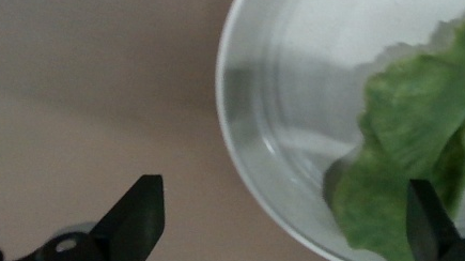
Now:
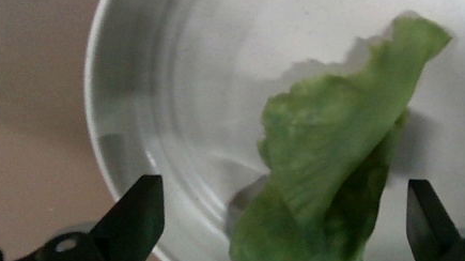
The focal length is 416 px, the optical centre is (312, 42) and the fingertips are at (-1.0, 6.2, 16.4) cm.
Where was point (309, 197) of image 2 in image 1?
[417, 154]
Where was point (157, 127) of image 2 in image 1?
[266, 110]
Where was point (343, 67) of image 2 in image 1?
[429, 48]
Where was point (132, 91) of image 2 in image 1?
[247, 79]
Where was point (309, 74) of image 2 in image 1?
[400, 55]
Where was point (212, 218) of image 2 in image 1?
[312, 187]
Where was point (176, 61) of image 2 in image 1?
[282, 52]
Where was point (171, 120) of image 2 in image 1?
[276, 103]
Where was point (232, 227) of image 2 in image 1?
[330, 193]
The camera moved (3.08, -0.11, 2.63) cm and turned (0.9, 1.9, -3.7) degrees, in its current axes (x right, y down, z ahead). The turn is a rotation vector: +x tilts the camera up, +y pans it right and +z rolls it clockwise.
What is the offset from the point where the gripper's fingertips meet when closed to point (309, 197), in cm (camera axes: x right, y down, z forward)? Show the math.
Match in image 1: (417, 154)
Lens distortion: small
With the camera's turn undone = (417, 154) rotated by (-0.9, -1.9, 3.7) degrees = (395, 166)
Parallax in x = 395 - 309 = 86 px
Pixels from centre = 395 - 312 = 83 px
Depth = (focal length * move right - pixels from centre * move ahead) / parallax = (416 * 3.08 - 83 * 2.63) / 86 = (1281.28 - 218.29) / 86 = 1062.99 / 86 = 12.4 cm
Right of the camera = (x - centre x) * depth / focal length = (309 - 312) * 12.4 / 416 = -0.1 cm
Down from the camera = (y - centre y) * depth / focal length = (197 - 42) * 12.4 / 416 = 4.6 cm
From the fingertips = (right, down, depth) - fingertips = (-0.1, 4.6, 12.4) - (-1.0, 6.2, 16.4) = (0.9, -1.6, -4.0) cm
Between the fingers? no
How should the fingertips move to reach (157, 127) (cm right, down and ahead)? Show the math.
Match in image 1: (266, 110)
Lens distortion: small
With the camera's turn undone = (266, 110) rotated by (-0.9, -1.9, 3.7) degrees = (247, 113)
Parallax in x = 247 - 157 = 90 px
Pixels from centre = 247 - 312 = -65 px
Depth = (focal length * move right - pixels from centre * move ahead) / parallax = (416 * 3.08 - (-65) * 2.63) / 90 = (1281.28 - (-170.95)) / 90 = 1452.23 / 90 = 16.1 cm
Right of the camera = (x - centre x) * depth / focal length = (157 - 312) * 16.1 / 416 = -6.0 cm
Down from the camera = (y - centre y) * depth / focal length = (127 - 42) * 16.1 / 416 = 3.3 cm
From the fingertips = (right, down, depth) - fingertips = (-6.0, 3.3, 16.1) - (-1.0, 6.2, 16.4) = (-5.0, -2.9, -0.3) cm
Between the fingers? no
